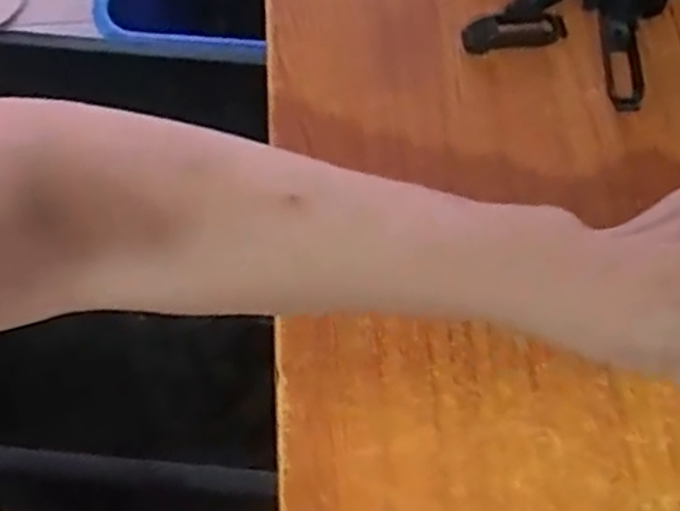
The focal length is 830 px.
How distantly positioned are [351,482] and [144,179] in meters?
0.163

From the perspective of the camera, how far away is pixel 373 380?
38.2 centimetres

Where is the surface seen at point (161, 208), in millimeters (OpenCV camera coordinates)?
(-63, -16, 294)

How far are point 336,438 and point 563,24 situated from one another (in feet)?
0.852

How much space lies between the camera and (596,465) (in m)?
0.365

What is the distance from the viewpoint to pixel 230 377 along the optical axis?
95.6cm

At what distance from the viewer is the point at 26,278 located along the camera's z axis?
11.43 inches

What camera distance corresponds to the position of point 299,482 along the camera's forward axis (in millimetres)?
368

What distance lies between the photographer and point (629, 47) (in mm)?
450

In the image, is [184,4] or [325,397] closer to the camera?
[325,397]

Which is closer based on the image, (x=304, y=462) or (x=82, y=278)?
(x=82, y=278)

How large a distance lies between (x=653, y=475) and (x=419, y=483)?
0.343ft

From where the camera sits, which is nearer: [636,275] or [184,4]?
[636,275]

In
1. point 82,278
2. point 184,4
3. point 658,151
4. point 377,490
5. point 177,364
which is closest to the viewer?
point 82,278

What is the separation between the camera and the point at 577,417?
0.375m

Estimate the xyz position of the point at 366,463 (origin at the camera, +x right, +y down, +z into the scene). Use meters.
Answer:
(0.012, 0.093, 0.369)

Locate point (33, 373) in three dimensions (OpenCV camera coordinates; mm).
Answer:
(-338, 130, 923)

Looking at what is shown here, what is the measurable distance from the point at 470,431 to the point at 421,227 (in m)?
0.114

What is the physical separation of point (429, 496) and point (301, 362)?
3.33 inches

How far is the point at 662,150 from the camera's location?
0.425 metres

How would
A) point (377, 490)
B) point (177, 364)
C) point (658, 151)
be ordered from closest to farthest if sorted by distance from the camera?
point (377, 490)
point (658, 151)
point (177, 364)

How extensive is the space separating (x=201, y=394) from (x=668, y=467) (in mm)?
667

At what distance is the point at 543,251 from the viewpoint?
12.46 inches
